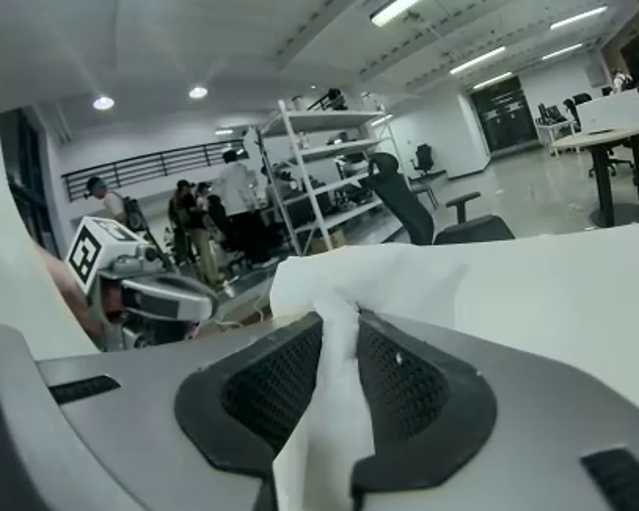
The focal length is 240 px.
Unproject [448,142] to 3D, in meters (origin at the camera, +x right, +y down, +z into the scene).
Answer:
(2.864, -2.413, 4.402)

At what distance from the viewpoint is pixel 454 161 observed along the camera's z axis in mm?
4522

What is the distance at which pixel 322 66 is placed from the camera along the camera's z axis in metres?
2.994

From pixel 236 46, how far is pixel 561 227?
3887mm

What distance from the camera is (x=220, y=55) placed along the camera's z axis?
2.076 metres

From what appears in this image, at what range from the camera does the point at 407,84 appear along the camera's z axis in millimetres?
4171

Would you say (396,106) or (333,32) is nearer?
(333,32)

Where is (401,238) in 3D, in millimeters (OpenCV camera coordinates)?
(1093, -209, 3089)

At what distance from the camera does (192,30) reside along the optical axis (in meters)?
1.530

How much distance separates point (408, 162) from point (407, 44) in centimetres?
268.9

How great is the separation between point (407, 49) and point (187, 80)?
11.117 feet

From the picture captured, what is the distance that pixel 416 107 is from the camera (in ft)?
14.364

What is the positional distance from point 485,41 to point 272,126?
15.694 ft

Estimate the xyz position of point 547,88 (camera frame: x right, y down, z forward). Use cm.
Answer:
(516.7, -346.2, 308.9)

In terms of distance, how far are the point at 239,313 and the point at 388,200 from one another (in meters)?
1.746

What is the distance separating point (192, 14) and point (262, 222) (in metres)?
2.683

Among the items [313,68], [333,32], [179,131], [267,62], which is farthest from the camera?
[179,131]

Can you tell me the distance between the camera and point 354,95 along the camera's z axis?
3476mm

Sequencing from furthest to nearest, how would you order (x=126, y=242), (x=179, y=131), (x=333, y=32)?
1. (x=179, y=131)
2. (x=333, y=32)
3. (x=126, y=242)

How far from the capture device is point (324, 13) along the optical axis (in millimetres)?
1694

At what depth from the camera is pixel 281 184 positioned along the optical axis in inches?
104.44

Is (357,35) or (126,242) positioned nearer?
(126,242)
